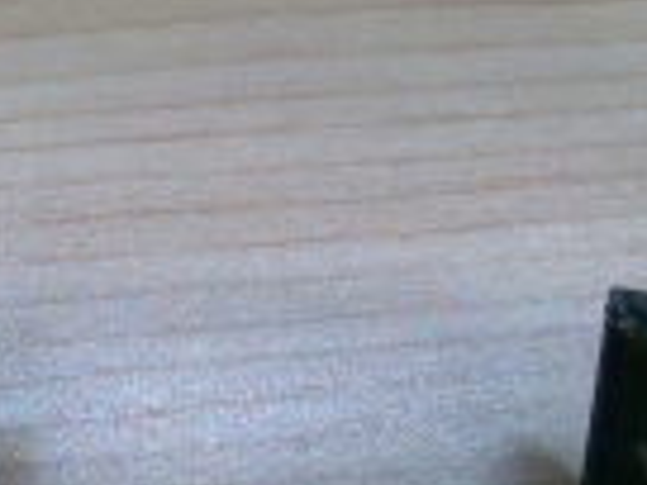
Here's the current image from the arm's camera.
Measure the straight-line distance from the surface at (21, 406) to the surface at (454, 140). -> 0.063 m
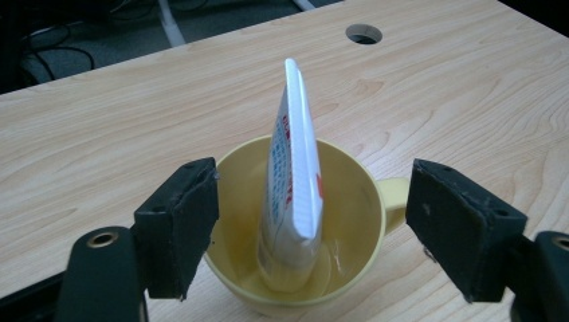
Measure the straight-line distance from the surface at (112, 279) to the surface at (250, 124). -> 0.249 m
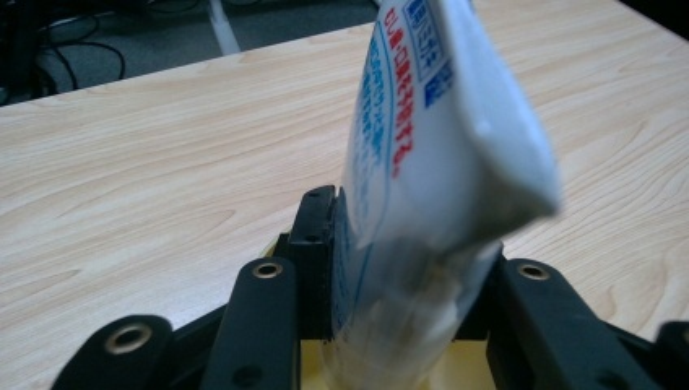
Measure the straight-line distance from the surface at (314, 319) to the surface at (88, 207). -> 0.233 m
